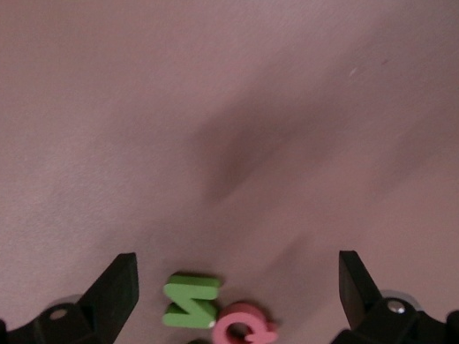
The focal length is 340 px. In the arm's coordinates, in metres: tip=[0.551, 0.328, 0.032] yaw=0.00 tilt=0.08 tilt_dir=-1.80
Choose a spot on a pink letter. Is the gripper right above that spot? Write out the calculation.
Pink letter: at (245, 313)
Where the gripper would land: (242, 223)
Offset right in the image ≈ 0.000 m
Offset up in the image ≈ -0.057 m
Image right, in the arm's axes = (cos(yaw), sin(yaw)) = (cos(0.00), sin(0.00)) = (1.000, 0.000)
Image up, in the arm's axes = (-sin(yaw), cos(yaw)) = (0.000, 1.000)
Move = offset right * image right + offset up * image up = 0.000 * (1.000, 0.000) + (-0.057) * (0.000, 1.000) = (0.000, -0.057) m
Target = tip + move = (0.551, 0.328) + (0.000, -0.057) = (0.551, 0.271) m
Distance to move = sqrt(0.000^2 + (-0.057)^2) = 0.057 m
Lined up (within 0.02 m)? 0.057 >= 0.02, so no
